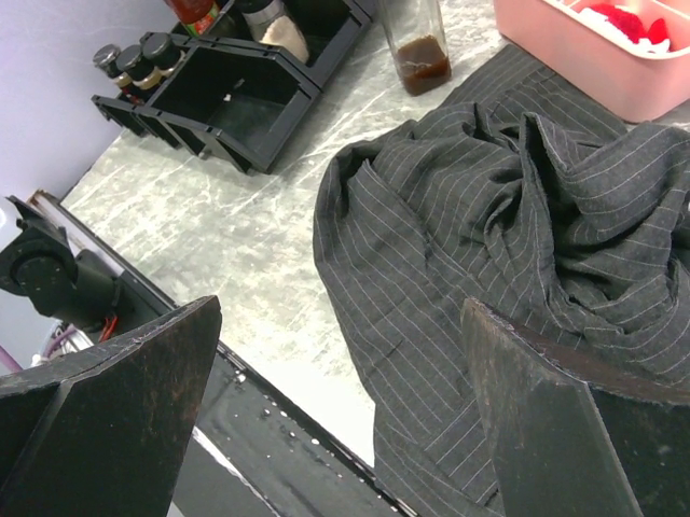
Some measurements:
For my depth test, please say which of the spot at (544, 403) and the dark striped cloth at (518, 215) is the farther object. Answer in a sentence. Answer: Of the spot at (544, 403) and the dark striped cloth at (518, 215), the camera is farther from the dark striped cloth at (518, 215).
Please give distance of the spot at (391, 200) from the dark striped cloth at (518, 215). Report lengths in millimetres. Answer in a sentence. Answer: The distance separating the spot at (391, 200) and the dark striped cloth at (518, 215) is roughly 103 millimetres.
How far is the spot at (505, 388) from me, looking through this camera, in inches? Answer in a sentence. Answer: From the lens, the spot at (505, 388) is about 4.1 inches away.
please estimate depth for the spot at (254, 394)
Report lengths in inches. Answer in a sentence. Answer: Measured from the camera, the spot at (254, 394) is 15.2 inches away.
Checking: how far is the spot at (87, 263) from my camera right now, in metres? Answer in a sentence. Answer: From the viewpoint of this photo, the spot at (87, 263) is 0.532 metres away.
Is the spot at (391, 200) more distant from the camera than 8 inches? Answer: Yes.
